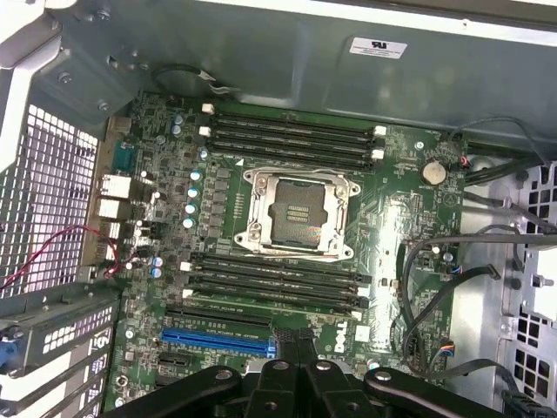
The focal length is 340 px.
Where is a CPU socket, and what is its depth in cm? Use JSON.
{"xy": [298, 208], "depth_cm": 29.9}
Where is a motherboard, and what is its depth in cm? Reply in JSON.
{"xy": [267, 225], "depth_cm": 29.3}
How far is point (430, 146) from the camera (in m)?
0.31
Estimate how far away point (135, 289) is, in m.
0.30
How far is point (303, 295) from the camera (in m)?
0.29
